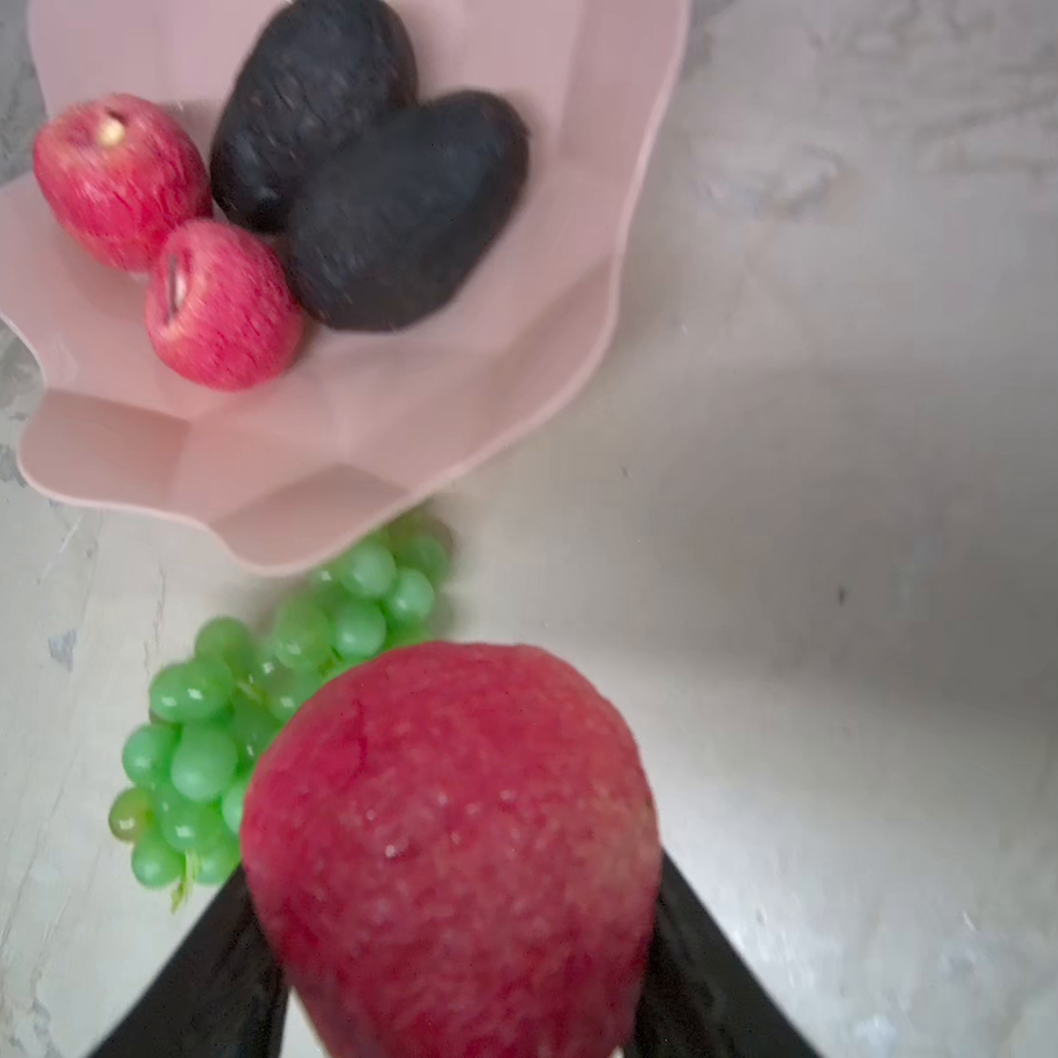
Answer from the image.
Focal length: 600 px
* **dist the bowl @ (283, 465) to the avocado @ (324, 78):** 12 centimeters
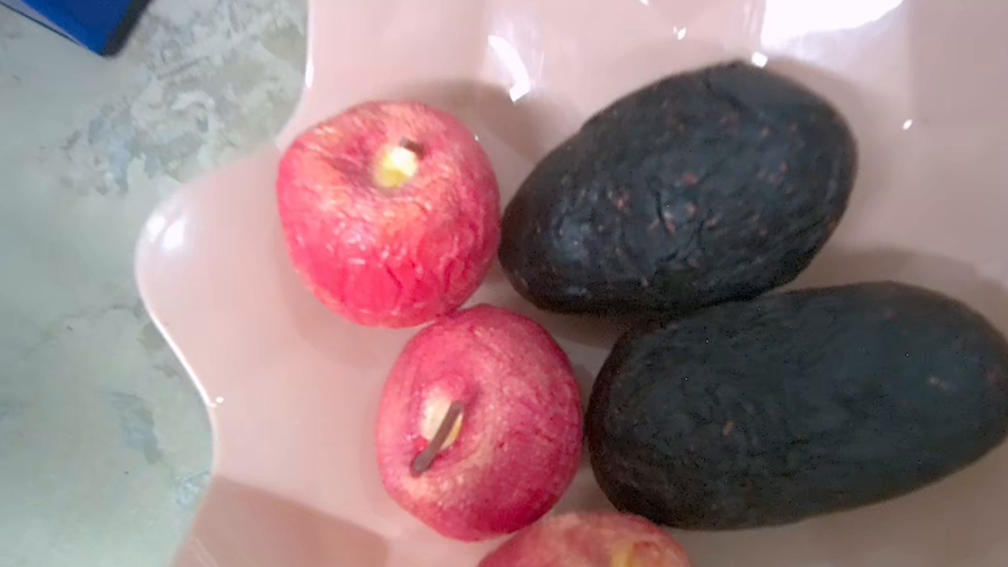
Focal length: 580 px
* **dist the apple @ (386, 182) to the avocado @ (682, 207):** 7 centimeters
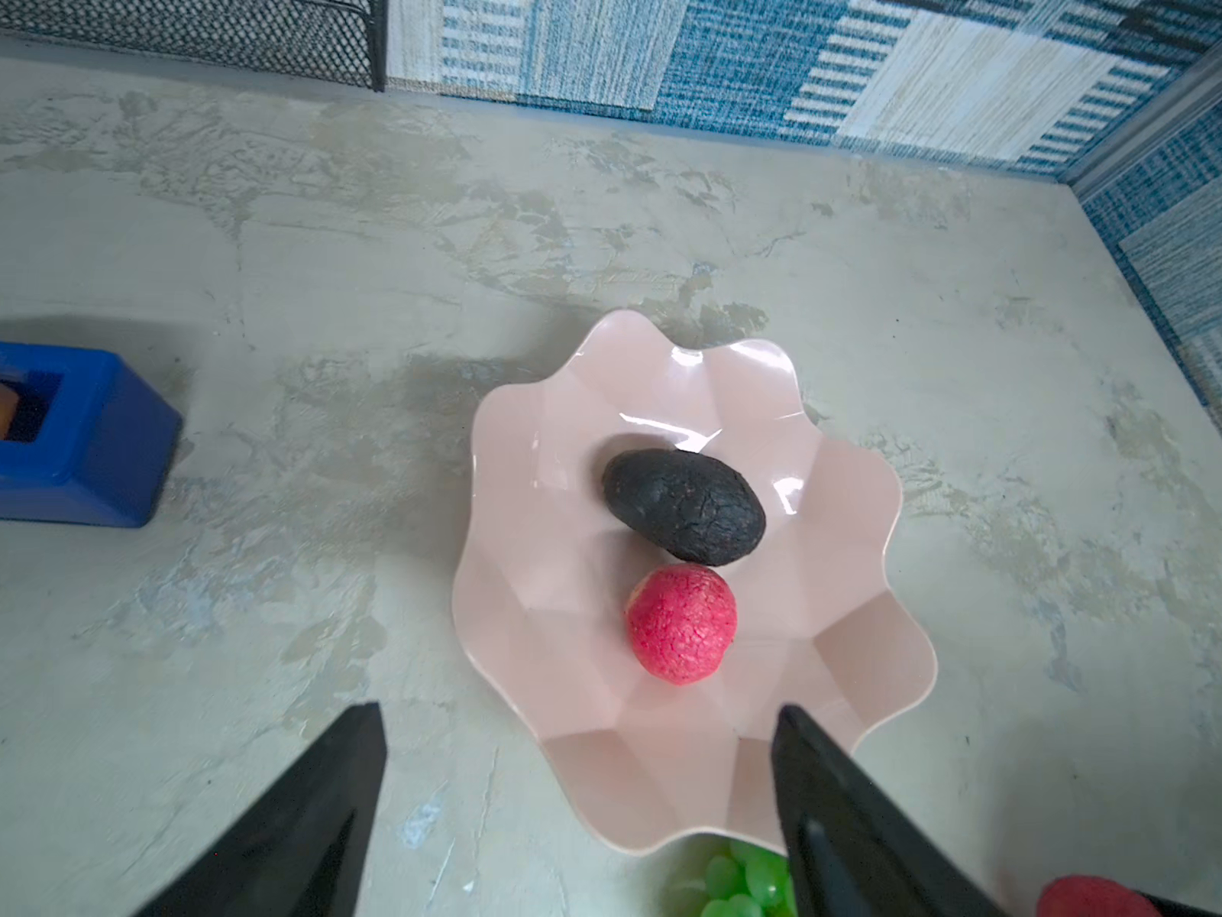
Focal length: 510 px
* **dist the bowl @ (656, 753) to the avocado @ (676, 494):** 12 centimeters
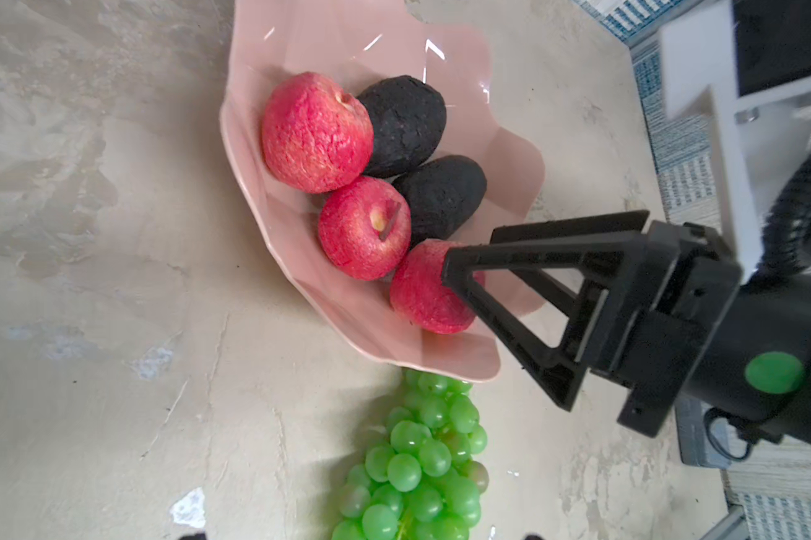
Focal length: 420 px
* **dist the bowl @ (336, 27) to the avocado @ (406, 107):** 7 centimeters
